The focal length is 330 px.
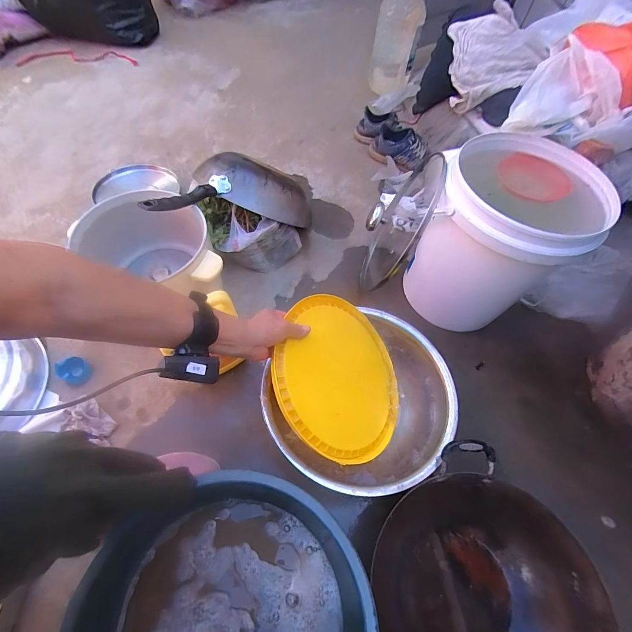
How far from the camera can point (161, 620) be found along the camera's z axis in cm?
45.5

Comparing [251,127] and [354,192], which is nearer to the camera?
[354,192]

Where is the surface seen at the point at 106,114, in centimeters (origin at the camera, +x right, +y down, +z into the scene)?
(-75.1, -70.6, 121.2)

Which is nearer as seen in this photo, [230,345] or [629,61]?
[230,345]

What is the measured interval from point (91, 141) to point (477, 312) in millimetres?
1347

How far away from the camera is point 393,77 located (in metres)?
1.39

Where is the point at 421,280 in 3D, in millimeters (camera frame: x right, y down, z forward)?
(252, -80, 830)

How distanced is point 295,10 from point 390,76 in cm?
90.6

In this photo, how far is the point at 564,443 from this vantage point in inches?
28.35

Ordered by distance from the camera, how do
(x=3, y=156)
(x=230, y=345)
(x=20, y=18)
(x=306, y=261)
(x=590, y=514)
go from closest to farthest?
(x=230, y=345)
(x=590, y=514)
(x=306, y=261)
(x=3, y=156)
(x=20, y=18)

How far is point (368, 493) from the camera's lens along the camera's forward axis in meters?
0.53

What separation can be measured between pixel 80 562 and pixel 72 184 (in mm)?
1012

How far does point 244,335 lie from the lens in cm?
45.8

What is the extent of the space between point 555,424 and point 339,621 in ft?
1.98

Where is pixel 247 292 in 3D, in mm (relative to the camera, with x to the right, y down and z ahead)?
(-179, -55, 848)

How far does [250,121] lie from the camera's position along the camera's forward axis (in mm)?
1271

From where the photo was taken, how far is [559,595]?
1.692 ft

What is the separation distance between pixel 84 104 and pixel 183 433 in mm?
1292

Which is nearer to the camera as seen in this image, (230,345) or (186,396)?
(230,345)

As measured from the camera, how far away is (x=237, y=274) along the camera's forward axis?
854 mm

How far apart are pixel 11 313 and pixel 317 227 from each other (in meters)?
0.86

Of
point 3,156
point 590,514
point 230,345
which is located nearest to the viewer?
point 230,345

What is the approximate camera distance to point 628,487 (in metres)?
0.67
